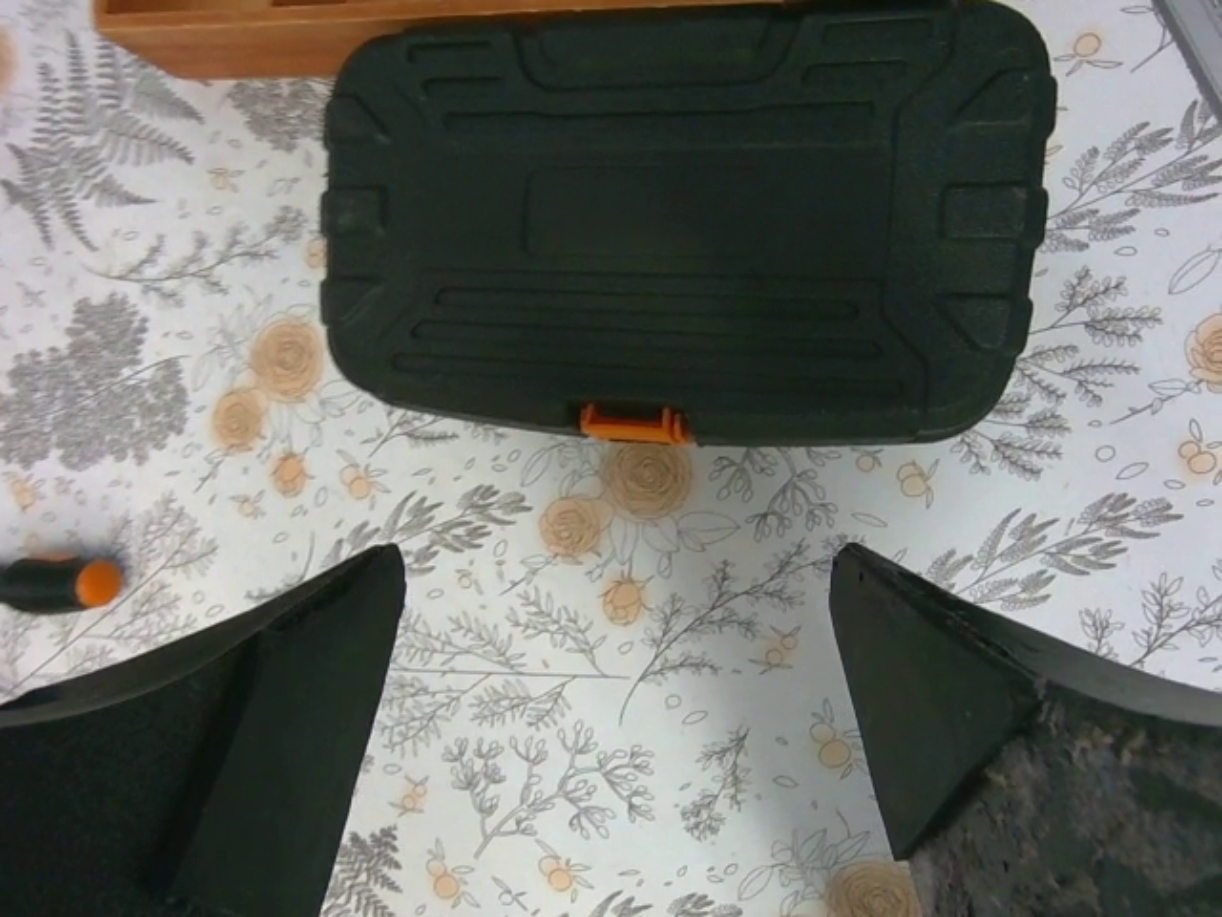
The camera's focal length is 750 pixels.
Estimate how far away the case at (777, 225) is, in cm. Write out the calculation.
True size ≈ 23.8 cm
Edge pixels: (325, 233), (1043, 221)
Apparent size = √((1043 − 325)² + (233 − 221)²) = 718 px
Depth = focal length × true size / apparent size = 750 × 23.8 / 718 = 24.9 cm
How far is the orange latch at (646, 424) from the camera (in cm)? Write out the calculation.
True size ≈ 3.6 cm
Edge pixels: (580, 421), (685, 427)
Apparent size = √((685 − 580)² + (427 − 421)²) = 105 px
Depth = focal length × true size / apparent size = 750 × 3.6 / 105 = 25.7 cm
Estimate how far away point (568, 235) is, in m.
0.251
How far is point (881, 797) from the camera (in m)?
0.119
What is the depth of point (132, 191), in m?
0.369
